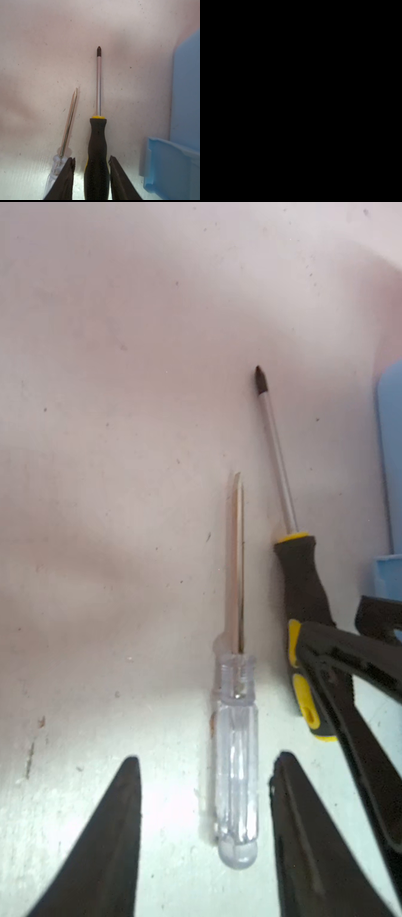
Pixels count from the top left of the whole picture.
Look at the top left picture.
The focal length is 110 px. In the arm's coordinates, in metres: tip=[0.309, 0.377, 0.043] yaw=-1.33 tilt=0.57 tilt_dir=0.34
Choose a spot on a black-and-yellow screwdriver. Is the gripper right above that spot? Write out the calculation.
Black-and-yellow screwdriver: pixel (97, 138)
Going straight down, the gripper lands at: (89, 157)
Gap right in the picture ≈ 0.007 m
Gap up in the picture ≈ 0.017 m
Picture right, in the arm's axes = (cos(yaw), sin(yaw)) = (cos(-1.33), sin(-1.33)) = (0.238, -0.971)
Picture up, in the arm's axes = (-sin(yaw), cos(yaw)) = (0.971, 0.238)
Move = gap right × picture right + gap up × picture up = 0.007 × (0.238, -0.971) + 0.017 × (0.971, 0.238) = (0.018, -0.003) m
Target = tip + move = (0.309, 0.377) + (0.018, -0.003) = (0.327, 0.374) m
Length of the move = √(0.018² + (-0.003)²) = 0.018 m
Lined up (within 0.02 m)? 0.018 < 0.02, so yes
